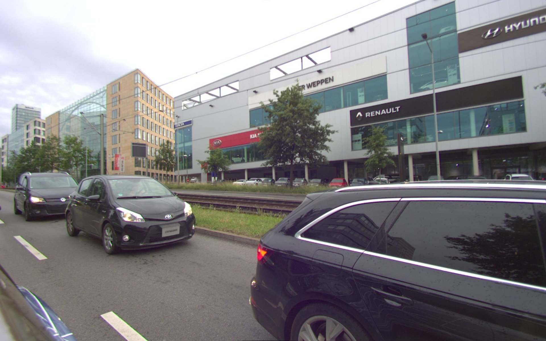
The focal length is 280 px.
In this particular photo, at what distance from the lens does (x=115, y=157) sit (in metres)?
70.6

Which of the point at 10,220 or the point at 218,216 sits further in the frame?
the point at 10,220

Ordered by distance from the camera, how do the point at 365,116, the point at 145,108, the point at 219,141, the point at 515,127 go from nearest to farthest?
1. the point at 515,127
2. the point at 365,116
3. the point at 219,141
4. the point at 145,108

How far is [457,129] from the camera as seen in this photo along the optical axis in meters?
29.2

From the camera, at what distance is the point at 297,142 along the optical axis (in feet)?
91.6

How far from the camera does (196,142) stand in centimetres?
5652

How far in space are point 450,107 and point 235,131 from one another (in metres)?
32.0

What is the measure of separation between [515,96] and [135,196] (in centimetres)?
3341

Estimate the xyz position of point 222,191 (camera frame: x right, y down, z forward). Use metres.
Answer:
(-5.83, 2.62, 35.49)

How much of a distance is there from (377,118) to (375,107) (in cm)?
136

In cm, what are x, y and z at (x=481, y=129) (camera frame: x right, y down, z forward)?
(2103, -383, 2807)

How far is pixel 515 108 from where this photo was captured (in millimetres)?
26300

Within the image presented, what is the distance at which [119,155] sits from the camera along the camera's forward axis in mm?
75832

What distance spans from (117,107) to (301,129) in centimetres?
6421

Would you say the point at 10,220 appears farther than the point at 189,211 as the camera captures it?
Yes

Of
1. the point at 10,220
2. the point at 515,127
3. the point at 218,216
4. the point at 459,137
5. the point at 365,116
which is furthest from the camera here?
the point at 365,116

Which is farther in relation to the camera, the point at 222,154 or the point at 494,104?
the point at 222,154

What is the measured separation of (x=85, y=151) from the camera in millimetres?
67190

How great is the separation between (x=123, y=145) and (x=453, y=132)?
72739 millimetres

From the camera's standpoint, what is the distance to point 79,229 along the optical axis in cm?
652

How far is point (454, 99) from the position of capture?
29.3 metres

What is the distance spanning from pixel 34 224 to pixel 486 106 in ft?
116

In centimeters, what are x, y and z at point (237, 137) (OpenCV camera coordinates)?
(-548, -541, 4926)
